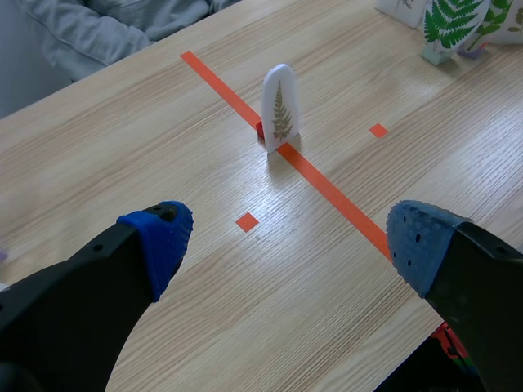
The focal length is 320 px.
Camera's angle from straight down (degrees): 31
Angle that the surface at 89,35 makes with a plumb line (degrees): 49
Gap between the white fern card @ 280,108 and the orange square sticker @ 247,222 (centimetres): 8.7
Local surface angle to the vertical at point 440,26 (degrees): 16
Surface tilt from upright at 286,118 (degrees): 4
